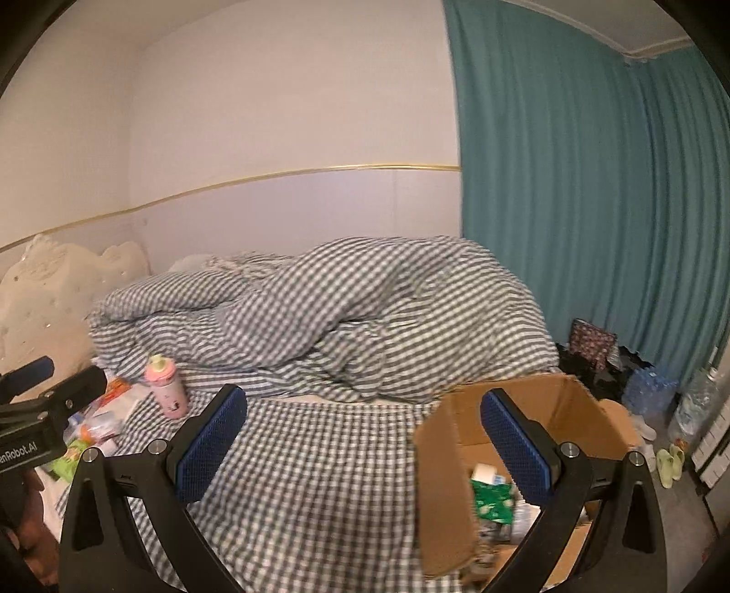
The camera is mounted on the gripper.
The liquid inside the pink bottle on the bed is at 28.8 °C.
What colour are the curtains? Teal
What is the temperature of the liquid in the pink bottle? The liquid in the pink bottle is at 28.8 °C.
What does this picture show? It shows a bedroom seen past two black gripper arms, with checked bedding on a bed, an open box of items and long curtains.
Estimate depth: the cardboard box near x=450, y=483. About 276 millimetres
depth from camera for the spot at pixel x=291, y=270 About 576 millimetres
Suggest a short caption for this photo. Robot gripper facing an unmade bed
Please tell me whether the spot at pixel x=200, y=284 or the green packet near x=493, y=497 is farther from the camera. The spot at pixel x=200, y=284
